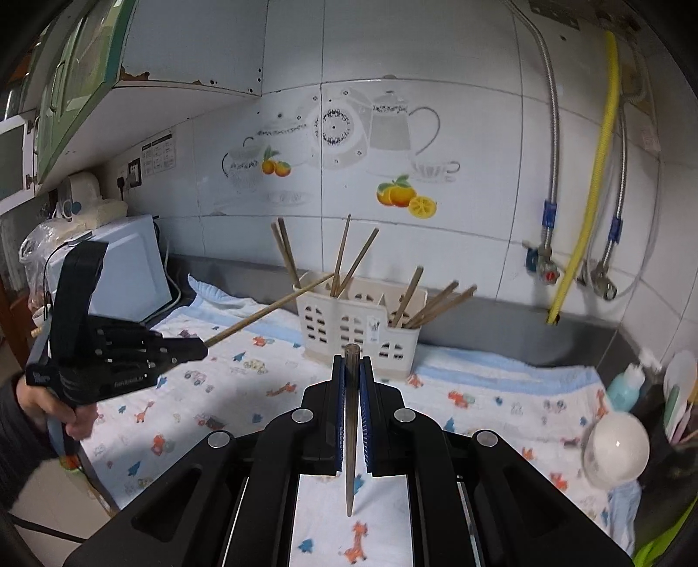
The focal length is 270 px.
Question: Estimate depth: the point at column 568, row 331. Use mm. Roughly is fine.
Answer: 380 millimeters.

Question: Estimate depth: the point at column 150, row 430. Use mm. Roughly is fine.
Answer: 292 millimeters.

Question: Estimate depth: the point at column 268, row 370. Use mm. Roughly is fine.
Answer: 436 millimeters.

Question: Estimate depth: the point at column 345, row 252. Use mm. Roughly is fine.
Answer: 489 millimeters.

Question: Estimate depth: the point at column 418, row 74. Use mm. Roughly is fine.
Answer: 301 millimeters.

